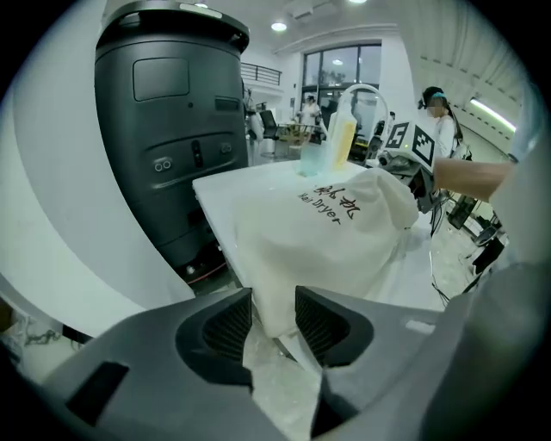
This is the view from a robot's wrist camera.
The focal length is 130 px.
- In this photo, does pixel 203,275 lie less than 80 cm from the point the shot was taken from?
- Yes.
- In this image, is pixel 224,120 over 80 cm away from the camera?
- No.
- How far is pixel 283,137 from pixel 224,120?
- Approximately 269.9 cm.
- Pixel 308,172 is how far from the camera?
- Approximately 41.4 cm.
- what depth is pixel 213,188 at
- Approximately 27.4 cm.
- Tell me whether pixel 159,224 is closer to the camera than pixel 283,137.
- Yes.
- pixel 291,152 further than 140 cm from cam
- Yes.
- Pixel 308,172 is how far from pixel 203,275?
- Approximately 64.1 cm.
